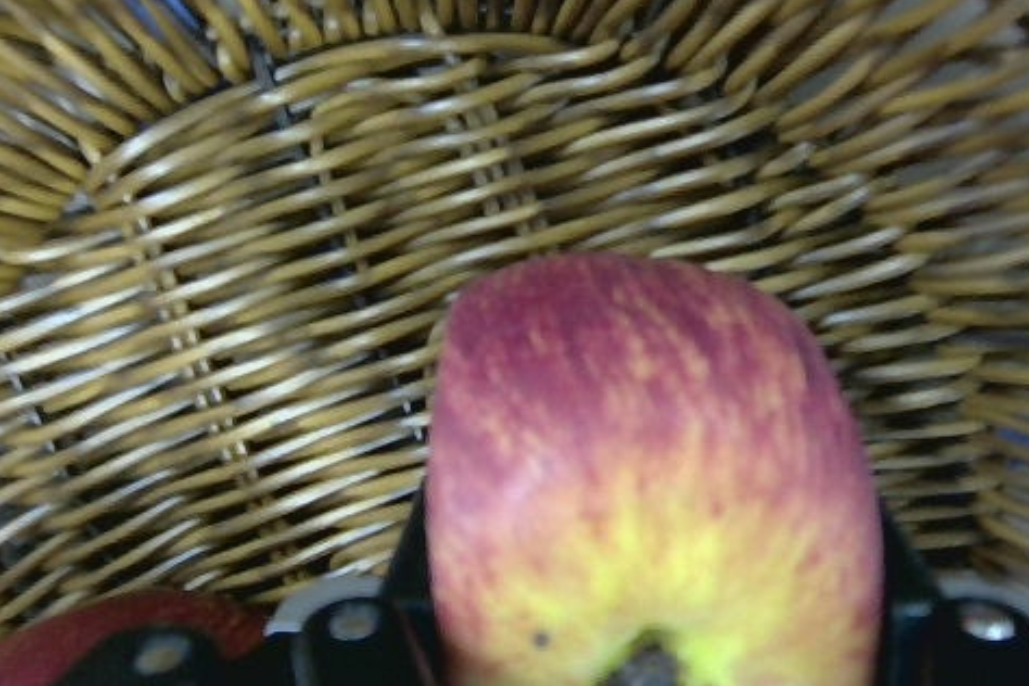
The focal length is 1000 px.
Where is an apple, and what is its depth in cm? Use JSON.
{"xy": [656, 515], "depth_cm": 10.9}
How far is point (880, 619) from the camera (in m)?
0.117
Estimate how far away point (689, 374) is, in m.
0.115
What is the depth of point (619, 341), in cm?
12.0
